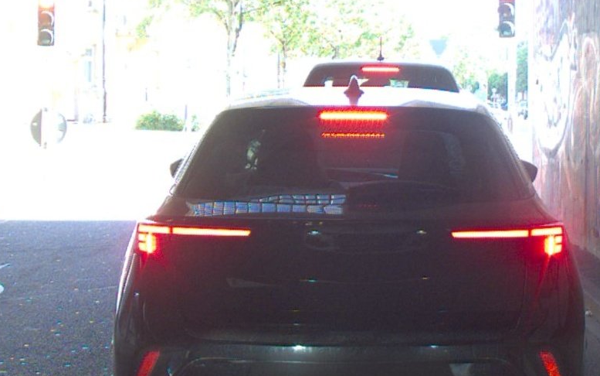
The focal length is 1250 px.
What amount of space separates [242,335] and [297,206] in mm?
483

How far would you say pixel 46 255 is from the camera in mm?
12017

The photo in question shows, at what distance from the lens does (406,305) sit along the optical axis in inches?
171

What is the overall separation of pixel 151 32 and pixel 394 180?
63390mm

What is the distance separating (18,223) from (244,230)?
11074 mm

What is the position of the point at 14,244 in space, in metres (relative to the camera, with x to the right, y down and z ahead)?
(-2.85, 0.52, 12.90)

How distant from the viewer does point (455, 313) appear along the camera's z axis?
4.30m

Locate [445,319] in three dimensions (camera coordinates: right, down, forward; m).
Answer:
(0.50, 0.43, 4.30)

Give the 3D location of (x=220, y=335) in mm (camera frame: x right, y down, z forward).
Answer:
(-268, 477, 4368)

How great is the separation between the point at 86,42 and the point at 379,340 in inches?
2216

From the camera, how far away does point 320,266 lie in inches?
169

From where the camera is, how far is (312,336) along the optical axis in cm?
423

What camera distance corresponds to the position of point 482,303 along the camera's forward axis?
170 inches

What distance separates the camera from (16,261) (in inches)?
458

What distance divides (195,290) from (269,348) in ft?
1.05

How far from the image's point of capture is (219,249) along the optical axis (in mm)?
4356

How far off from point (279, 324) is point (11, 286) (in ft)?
20.1

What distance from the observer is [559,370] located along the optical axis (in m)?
4.15
